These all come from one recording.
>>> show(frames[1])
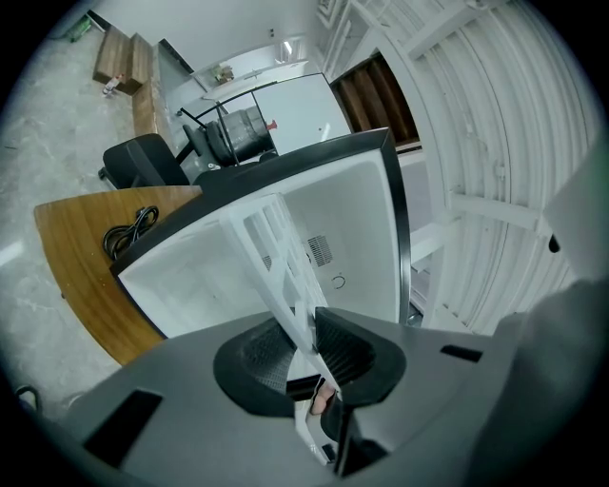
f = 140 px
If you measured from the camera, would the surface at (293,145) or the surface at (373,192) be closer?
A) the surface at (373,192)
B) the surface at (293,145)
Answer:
A)
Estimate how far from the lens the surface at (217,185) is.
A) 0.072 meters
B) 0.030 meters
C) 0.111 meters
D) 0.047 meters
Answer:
C)
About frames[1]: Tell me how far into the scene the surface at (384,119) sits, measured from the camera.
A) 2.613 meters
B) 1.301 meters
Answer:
B)
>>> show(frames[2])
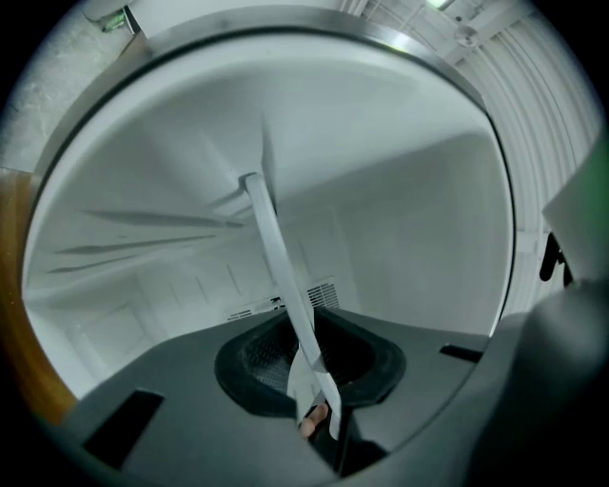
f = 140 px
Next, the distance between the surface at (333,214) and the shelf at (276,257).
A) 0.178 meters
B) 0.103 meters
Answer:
A)
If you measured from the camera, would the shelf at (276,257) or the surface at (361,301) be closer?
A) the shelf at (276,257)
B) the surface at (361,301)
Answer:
A)
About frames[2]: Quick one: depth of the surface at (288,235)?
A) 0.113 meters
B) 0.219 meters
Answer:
B)
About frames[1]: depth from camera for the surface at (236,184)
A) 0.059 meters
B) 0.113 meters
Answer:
B)
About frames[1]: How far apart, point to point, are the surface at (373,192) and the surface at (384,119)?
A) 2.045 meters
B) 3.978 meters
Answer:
A)
